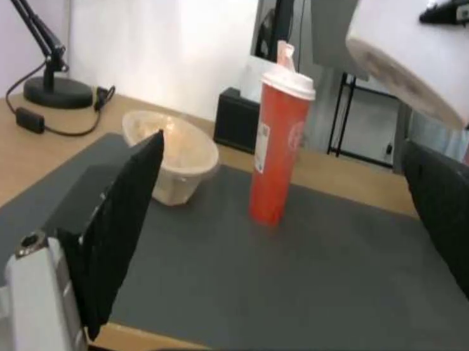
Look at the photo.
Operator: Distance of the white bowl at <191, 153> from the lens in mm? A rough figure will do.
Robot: Around 550 millimetres.
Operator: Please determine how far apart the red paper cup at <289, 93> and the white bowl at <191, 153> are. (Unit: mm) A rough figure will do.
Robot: Around 207 millimetres.
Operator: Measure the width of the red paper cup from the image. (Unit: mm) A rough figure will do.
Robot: Around 66 millimetres.
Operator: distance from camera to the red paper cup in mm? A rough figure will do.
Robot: Around 439 millimetres.
